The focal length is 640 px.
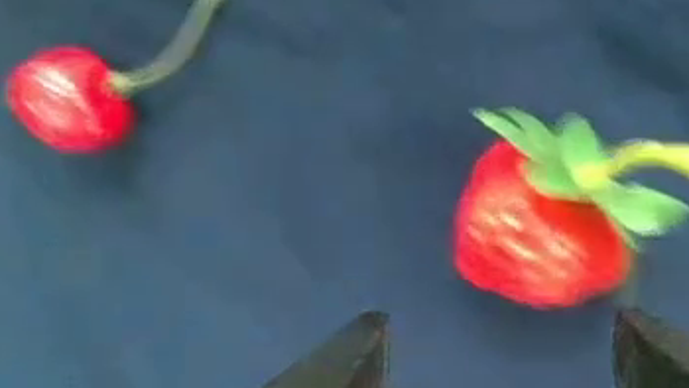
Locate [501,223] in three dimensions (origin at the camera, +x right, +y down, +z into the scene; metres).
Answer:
(0.028, 0.005, 0.112)

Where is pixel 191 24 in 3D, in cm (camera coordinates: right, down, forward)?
(-3.3, -3.8, 15.1)

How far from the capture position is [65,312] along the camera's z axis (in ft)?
0.587

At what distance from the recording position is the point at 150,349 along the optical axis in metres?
0.169

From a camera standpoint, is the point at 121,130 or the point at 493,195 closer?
the point at 493,195

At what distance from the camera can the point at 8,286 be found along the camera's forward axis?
0.185 metres

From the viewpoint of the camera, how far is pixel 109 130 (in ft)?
0.526

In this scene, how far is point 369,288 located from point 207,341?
0.045 m

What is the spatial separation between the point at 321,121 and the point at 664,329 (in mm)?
86

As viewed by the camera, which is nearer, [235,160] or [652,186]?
[652,186]

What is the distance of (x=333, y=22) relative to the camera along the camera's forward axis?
0.139 meters

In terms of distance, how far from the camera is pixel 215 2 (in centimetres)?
14.8

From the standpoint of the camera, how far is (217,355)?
163 millimetres

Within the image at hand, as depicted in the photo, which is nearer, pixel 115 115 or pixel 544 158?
pixel 544 158

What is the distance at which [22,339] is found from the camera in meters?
0.180

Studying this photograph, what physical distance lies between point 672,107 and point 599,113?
0.014 m

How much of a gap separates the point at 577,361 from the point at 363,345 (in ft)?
0.217

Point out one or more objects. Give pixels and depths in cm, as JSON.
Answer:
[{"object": "strawberry", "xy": [540, 235], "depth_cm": 10.9}, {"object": "navy cloth", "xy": [300, 166], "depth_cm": 15.0}]
